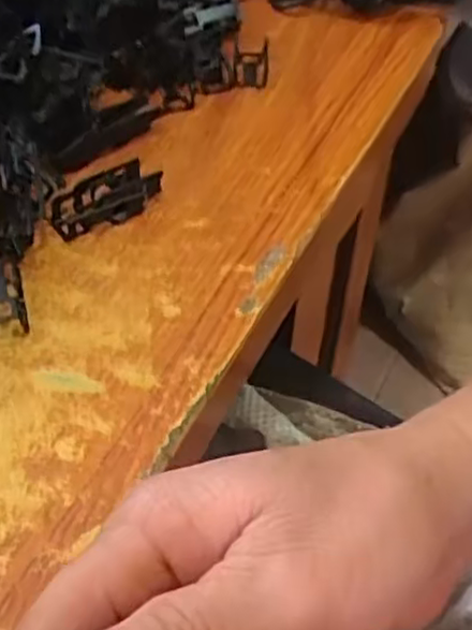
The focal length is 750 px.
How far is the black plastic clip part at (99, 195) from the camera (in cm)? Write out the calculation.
Endpoints: (50, 221), (162, 178)
Physical size ≈ 5.5 cm
Size in pixels = √((162 - 50)² + (221 - 178)²) = 120 px
Distance = focal length × physical size / size in pixels = 750 × 5.5 / 120 = 34.4 cm
